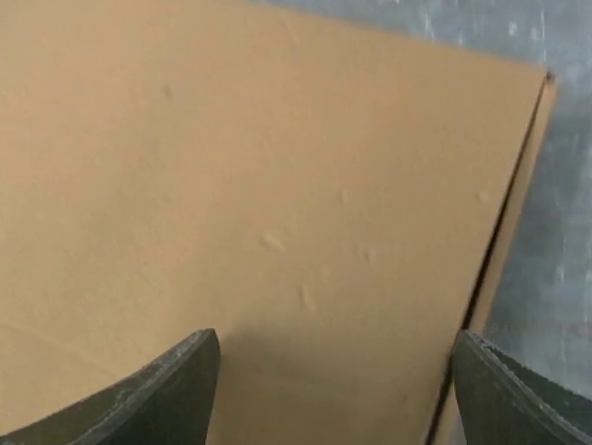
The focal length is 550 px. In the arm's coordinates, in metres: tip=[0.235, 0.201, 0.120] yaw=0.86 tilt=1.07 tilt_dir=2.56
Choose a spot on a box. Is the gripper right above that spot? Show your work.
Box: at (139, 162)
Where the gripper would land: (339, 343)
Offset right in the image ≈ -0.071 m
Offset up in the image ≈ 0.062 m
Image right, in the arm's axes = (cos(yaw), sin(yaw)) = (cos(0.86), sin(0.86)) = (0.652, 0.758)
Image up, in the arm's axes = (-sin(yaw), cos(yaw)) = (-0.758, 0.652)
Move = offset right · image right + offset up · image up = -0.071 · (0.652, 0.758) + 0.062 · (-0.758, 0.652) = (-0.093, -0.013) m
New position = tip + move = (0.235, 0.201) + (-0.093, -0.013) = (0.142, 0.188) m
Length of the move = √((-0.093)² + (-0.013)²) = 0.094 m
Lined up (within 0.02 m)? 0.094 ≥ 0.02, so no
